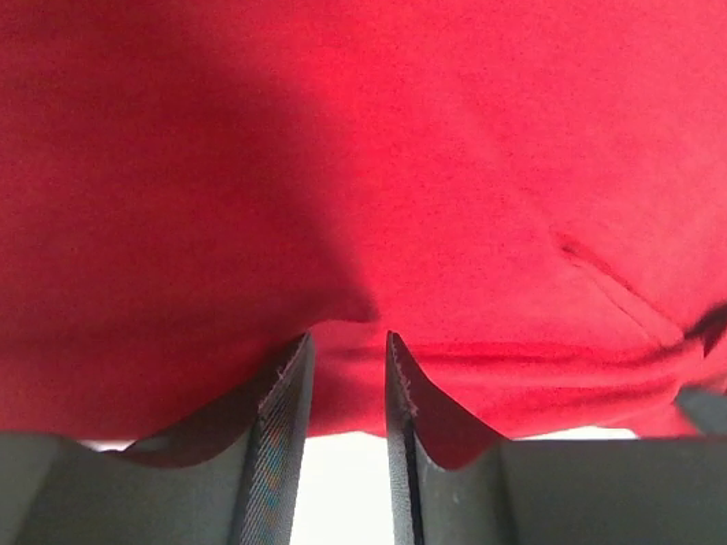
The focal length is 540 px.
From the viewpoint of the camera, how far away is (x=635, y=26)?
0.541 ft

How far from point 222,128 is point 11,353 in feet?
0.259

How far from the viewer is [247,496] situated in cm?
7.3

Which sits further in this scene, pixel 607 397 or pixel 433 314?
pixel 607 397

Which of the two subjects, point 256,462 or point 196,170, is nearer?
point 256,462

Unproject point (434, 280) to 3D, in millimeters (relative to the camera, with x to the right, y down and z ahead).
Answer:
(24, 3, 184)

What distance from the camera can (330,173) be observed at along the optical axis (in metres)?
0.149

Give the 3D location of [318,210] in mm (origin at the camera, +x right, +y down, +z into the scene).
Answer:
(-13, -18, 153)

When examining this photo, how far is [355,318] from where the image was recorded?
178 millimetres

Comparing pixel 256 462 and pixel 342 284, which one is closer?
pixel 256 462

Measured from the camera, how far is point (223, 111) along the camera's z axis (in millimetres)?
129

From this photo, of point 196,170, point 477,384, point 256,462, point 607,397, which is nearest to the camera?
point 256,462

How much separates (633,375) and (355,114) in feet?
0.732

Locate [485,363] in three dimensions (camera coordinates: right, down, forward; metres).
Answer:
(0.050, 0.038, 0.222)

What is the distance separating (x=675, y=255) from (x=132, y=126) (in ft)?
0.836

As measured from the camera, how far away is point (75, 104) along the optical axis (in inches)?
4.61

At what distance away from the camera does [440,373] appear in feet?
0.680

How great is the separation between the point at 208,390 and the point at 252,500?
0.297 feet

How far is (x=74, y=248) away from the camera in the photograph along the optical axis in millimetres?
130

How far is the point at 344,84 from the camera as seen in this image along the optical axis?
0.136 metres

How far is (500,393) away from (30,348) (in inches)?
6.89

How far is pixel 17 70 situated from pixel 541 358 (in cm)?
21.1

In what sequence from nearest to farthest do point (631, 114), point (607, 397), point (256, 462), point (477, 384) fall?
point (256, 462), point (631, 114), point (477, 384), point (607, 397)
